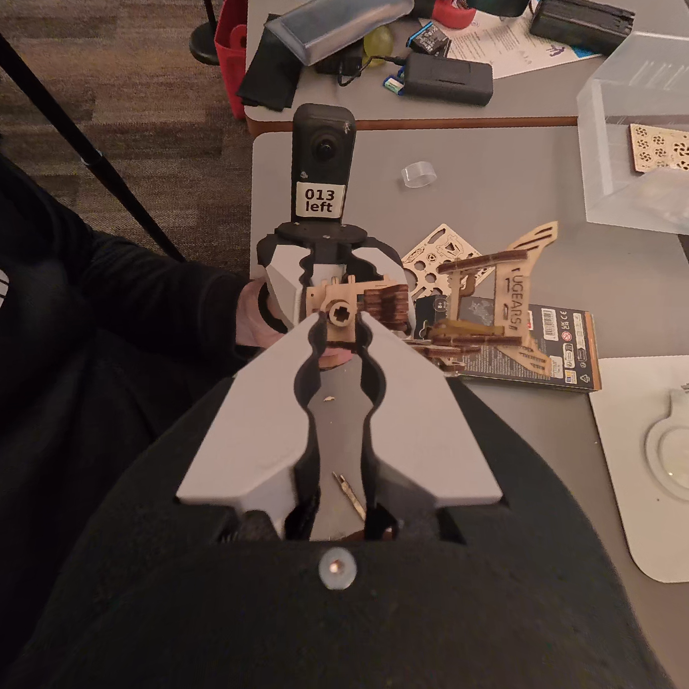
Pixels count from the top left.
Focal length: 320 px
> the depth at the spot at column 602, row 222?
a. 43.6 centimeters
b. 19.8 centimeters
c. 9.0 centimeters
a. 43.6 centimeters
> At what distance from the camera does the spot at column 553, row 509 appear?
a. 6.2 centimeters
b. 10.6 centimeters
a. 6.2 centimeters
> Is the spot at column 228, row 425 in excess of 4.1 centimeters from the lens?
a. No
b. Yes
b. Yes
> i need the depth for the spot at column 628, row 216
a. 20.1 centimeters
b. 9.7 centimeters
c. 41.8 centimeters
c. 41.8 centimeters
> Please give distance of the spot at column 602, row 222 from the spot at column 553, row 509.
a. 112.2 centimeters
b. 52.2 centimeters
b. 52.2 centimeters
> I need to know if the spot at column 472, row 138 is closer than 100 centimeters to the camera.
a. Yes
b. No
a. Yes
